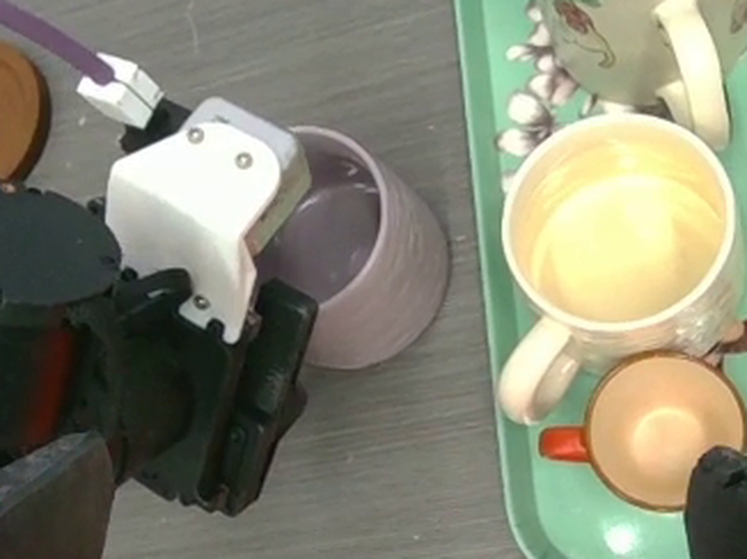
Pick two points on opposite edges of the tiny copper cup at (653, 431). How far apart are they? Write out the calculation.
Physical span ≈ 6.4 cm
Edge pixels: (602, 480), (718, 372)
Apparent span = √((718 - 602)² + (480 - 372)²) = 158 px
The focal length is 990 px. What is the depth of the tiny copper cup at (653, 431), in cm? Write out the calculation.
Depth = focal length · physical span / apparent span = 990 · 6.4 / 158 = 40.1 cm
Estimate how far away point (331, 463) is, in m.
0.497
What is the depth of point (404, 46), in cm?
53.3
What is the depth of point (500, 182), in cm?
50.0
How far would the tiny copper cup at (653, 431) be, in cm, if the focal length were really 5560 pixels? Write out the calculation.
Depth = focal length · physical span / apparent span = 5560 · 6.4 / 158 = 225.2 cm
